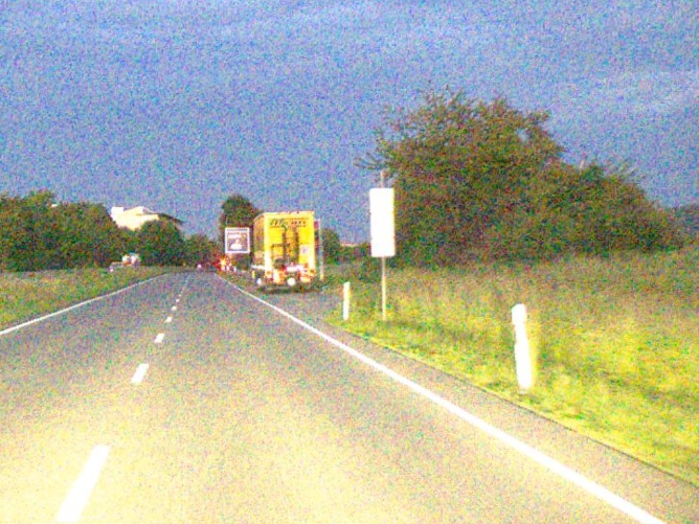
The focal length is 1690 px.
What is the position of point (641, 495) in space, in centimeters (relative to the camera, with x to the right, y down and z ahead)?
(196, 150, 1144)

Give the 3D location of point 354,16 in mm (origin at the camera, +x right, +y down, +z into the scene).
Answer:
(120, -6074, 43865)

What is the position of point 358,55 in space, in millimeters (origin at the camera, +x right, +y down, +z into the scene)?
(230, -5097, 43953)

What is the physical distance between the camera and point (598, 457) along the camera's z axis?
13.6 m

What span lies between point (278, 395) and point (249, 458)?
236 inches

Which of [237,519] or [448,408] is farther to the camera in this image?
[448,408]

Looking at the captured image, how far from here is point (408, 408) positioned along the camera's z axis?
59.8 ft

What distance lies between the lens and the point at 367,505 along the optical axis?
1088cm

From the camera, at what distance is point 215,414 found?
17.5 meters

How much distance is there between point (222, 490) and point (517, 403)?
309 inches

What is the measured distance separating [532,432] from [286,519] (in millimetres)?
5724

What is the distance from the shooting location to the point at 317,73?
144 ft

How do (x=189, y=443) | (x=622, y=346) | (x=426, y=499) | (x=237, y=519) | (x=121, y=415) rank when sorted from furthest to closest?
(x=622, y=346), (x=121, y=415), (x=189, y=443), (x=426, y=499), (x=237, y=519)

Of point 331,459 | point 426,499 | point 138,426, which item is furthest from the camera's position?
point 138,426

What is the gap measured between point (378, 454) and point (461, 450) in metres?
0.77

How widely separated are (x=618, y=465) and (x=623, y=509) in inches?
93.0

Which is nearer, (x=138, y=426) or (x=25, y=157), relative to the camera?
(x=138, y=426)

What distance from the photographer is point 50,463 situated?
13.0 m

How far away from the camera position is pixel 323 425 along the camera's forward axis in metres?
16.3

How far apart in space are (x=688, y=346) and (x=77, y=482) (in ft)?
34.0

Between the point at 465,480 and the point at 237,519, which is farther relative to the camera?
the point at 465,480

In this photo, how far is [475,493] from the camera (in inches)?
458

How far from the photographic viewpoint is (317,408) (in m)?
18.2
